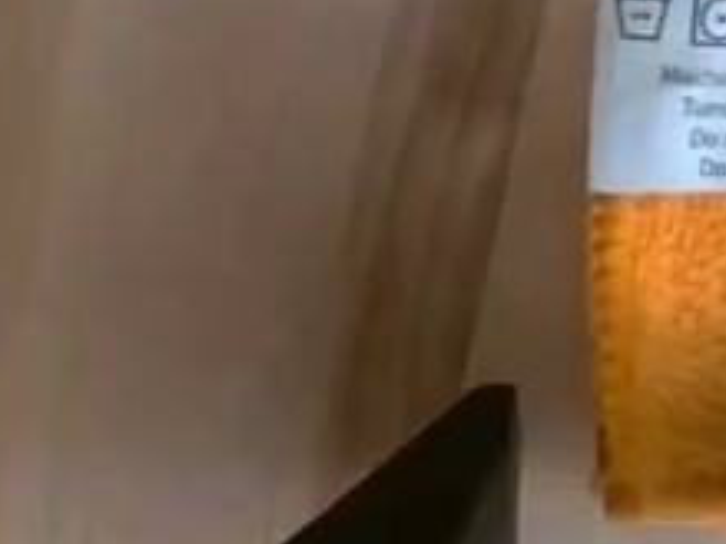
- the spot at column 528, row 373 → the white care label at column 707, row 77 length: 1.3 inches.
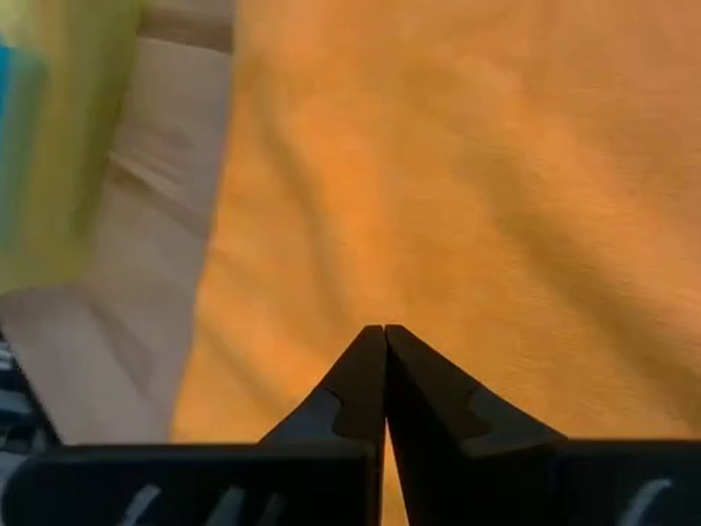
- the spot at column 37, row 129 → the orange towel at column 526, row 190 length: 11.9 inches.
